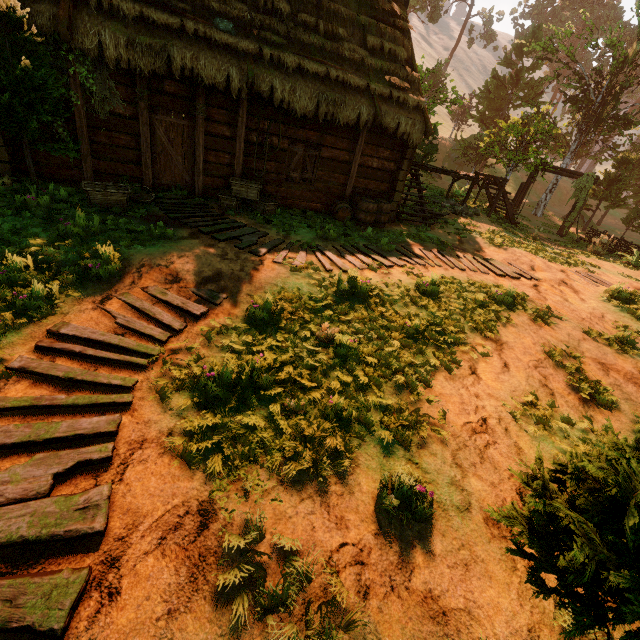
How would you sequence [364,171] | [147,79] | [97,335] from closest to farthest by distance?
[97,335], [147,79], [364,171]

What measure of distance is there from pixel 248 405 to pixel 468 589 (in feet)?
9.76

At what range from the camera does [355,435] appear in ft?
13.4

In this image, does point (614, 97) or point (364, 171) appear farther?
point (614, 97)

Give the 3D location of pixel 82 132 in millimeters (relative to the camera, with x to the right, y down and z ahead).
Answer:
(-6152, -4857, 8289)

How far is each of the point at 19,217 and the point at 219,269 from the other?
13.1 feet

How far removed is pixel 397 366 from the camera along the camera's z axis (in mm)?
5113

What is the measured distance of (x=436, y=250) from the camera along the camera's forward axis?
11.0m

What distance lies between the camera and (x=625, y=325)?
8445 mm

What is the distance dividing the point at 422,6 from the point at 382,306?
171ft

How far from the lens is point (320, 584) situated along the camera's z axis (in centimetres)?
282

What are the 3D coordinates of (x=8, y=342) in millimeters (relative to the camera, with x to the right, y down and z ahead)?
(-4160, 300, 4273)

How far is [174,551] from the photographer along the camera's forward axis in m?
2.79

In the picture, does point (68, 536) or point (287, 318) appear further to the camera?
point (287, 318)

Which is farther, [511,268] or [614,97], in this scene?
[614,97]

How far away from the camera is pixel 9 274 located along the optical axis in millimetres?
4930

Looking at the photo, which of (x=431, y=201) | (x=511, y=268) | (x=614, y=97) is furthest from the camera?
(x=614, y=97)

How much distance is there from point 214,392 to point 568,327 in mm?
8036

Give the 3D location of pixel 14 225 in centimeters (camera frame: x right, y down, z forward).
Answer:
(-563, -174, 590)

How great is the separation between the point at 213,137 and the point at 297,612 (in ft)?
35.1

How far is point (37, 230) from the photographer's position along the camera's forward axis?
598 cm

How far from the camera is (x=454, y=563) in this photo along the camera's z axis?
3.18m

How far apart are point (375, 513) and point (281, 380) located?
2096mm
